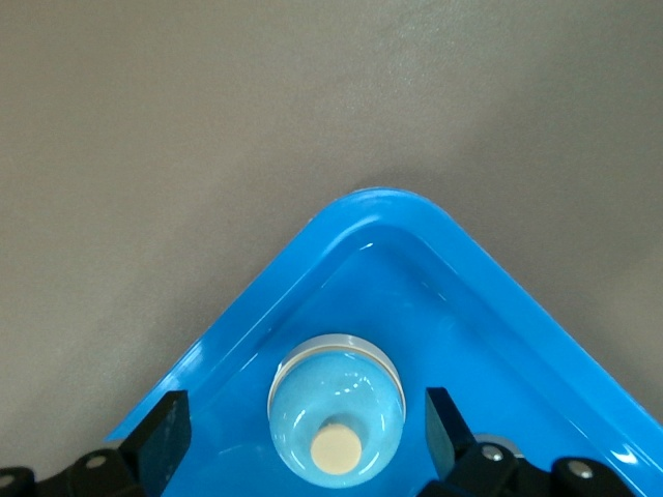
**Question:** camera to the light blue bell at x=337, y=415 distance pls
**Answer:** 6.2 in

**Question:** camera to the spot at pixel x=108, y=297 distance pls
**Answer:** 7.6 in

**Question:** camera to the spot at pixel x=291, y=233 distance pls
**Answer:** 7.4 in

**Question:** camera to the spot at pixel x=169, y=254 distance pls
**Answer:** 7.5 in

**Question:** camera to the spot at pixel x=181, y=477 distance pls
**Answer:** 8.0 in

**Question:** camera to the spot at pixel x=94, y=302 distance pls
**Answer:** 7.7 in

